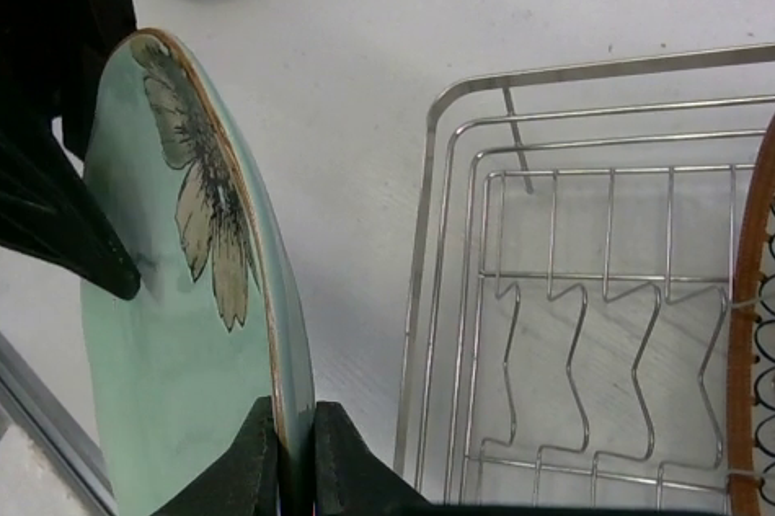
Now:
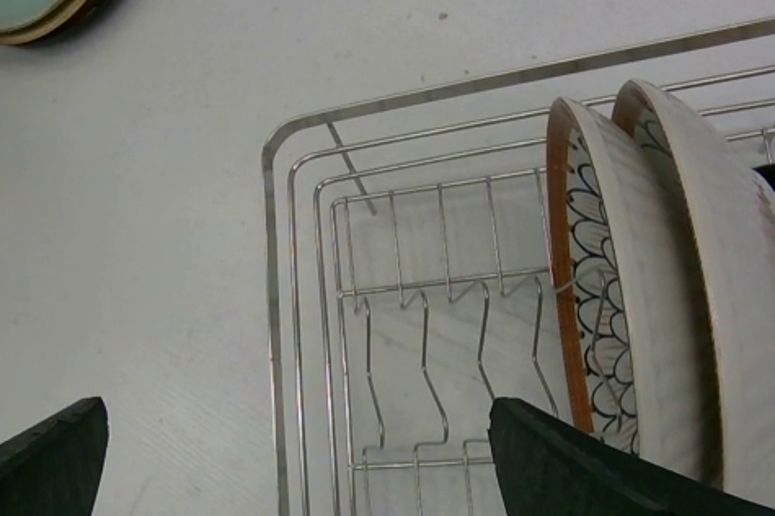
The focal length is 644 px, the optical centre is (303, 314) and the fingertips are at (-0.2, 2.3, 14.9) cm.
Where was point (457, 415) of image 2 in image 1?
[596, 424]
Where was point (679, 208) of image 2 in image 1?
out of view
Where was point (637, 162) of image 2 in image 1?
out of view
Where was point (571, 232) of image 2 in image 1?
[768, 243]
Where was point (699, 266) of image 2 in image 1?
out of view
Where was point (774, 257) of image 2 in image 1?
out of view
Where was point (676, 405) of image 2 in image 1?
out of view
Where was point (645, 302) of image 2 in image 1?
out of view
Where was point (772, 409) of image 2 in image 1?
out of view
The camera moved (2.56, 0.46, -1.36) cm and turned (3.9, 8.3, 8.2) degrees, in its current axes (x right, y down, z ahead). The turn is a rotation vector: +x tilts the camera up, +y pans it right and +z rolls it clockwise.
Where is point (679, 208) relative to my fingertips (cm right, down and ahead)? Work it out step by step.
In image 1: out of view, so can't triangulate
Depth ≈ 20.5 cm
Right of the camera = (x - centre x) × depth / focal length = (679 - 303) × 20.5 / 644 = 12.0 cm
Down from the camera = (y - centre y) × depth / focal length = (208 - 314) × 20.5 / 644 = -3.4 cm
From the fingertips = (right, down, depth) - fingertips = (12.0, -3.4, 20.5) - (-0.2, 2.3, 14.9) = (12.2, -5.7, 5.6) cm
Between the fingers? no
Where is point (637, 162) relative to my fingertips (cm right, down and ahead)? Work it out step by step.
In image 1: out of view, so can't triangulate
Depth ≈ 21.0 cm
Right of the camera = (x - centre x) × depth / focal length = (637 - 303) × 21.0 / 644 = 10.9 cm
Down from the camera = (y - centre y) × depth / focal length = (162 - 314) × 21.0 / 644 = -5.0 cm
From the fingertips = (right, down, depth) - fingertips = (10.9, -5.0, 21.0) - (-0.2, 2.3, 14.9) = (11.1, -7.3, 6.1) cm
Between the fingers? no
